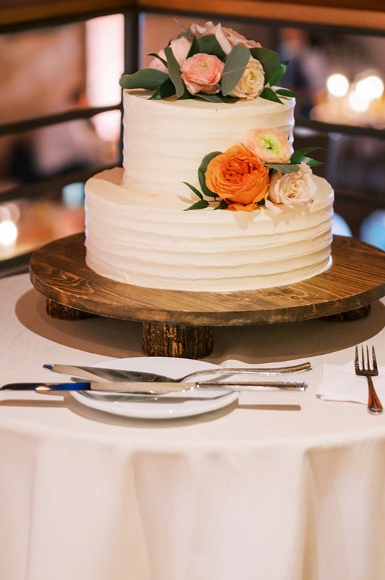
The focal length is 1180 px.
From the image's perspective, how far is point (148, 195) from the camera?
4.91 ft

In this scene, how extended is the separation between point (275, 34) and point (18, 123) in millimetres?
9541

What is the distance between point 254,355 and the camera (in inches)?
60.0

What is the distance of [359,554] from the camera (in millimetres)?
1329

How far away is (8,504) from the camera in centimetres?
135

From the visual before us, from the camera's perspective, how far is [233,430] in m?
1.30

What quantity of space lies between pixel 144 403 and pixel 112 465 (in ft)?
0.27

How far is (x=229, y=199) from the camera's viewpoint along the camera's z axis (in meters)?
1.43

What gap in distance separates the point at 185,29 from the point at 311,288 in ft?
1.30

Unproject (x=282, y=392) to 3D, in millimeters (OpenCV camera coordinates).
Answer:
(106, 121, 1407)

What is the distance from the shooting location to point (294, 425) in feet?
4.31

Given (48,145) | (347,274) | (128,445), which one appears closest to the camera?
(128,445)

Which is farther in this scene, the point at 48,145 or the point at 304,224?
the point at 48,145

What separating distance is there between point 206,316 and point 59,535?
29 centimetres

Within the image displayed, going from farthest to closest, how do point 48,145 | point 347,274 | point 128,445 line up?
point 48,145
point 347,274
point 128,445

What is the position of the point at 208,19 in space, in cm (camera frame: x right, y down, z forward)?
(4, -60, 260)

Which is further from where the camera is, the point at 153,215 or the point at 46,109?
the point at 46,109

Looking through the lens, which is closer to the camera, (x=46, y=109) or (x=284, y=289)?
(x=284, y=289)

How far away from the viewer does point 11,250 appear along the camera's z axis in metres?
9.24

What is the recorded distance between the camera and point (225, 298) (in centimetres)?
143

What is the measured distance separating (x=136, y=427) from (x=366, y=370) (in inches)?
11.8

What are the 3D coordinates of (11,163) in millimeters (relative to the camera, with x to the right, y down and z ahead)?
(-1517, -1058, 9910)

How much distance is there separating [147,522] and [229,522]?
9cm
